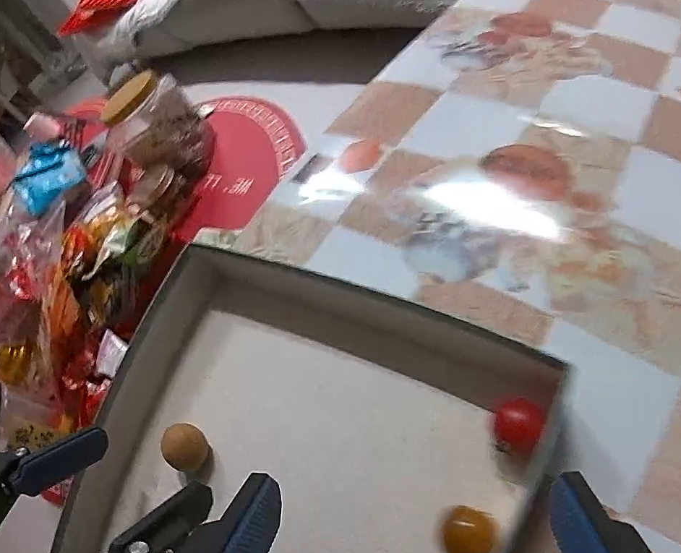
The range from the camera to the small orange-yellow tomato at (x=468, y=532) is 13.5 centimeters.
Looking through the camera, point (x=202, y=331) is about 25.4 centimeters away.
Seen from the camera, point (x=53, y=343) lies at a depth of 50.1 centimeters.
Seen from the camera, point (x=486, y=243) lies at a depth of 21.3 centimeters.
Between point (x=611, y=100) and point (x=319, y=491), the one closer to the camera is point (x=319, y=491).
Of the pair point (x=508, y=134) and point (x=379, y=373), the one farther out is point (x=508, y=134).
